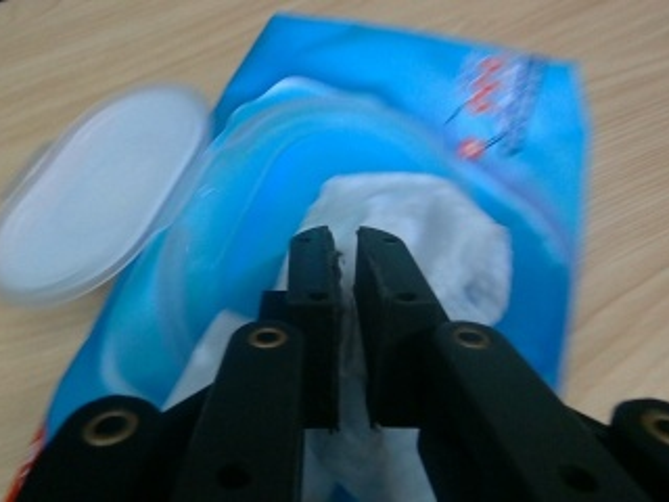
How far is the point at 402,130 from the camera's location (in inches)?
5.33

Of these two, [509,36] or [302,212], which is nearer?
[302,212]

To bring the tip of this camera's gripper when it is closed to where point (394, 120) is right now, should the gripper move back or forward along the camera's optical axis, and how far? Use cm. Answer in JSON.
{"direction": "forward", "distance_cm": 2.3}

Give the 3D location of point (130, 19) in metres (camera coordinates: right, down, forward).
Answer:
(-0.133, -0.151, 0.285)

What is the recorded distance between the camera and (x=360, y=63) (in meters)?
0.150

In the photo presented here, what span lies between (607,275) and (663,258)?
0.024m

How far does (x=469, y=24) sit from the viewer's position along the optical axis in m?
0.264

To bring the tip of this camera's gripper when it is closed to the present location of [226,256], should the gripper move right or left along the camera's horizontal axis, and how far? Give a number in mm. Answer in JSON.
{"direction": "left", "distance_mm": 29}

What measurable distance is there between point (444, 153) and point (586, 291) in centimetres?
9.2

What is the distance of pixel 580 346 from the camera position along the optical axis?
0.562ft

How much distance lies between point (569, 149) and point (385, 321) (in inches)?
3.89

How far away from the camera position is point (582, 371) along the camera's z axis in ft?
0.547

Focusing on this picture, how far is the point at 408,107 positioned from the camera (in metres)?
0.140

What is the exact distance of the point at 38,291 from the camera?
0.123 metres

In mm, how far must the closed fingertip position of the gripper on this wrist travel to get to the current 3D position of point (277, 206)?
27

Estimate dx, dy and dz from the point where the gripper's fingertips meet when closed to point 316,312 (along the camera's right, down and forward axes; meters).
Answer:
(-0.004, 0.003, -0.035)

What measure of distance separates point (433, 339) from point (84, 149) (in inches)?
5.25

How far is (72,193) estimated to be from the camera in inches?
5.52

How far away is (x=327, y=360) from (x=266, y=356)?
0.054 feet

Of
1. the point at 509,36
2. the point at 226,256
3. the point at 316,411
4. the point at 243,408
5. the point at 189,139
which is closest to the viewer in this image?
the point at 243,408

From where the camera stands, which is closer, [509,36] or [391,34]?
[391,34]

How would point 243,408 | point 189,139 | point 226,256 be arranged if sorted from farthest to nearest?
point 189,139 > point 226,256 > point 243,408

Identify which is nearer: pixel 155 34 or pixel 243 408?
pixel 243 408

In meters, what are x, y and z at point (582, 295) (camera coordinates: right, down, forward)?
(0.094, 0.017, 0.181)

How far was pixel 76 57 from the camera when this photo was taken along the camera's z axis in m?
0.269

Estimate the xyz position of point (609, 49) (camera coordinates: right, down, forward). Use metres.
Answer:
(0.144, -0.106, 0.248)
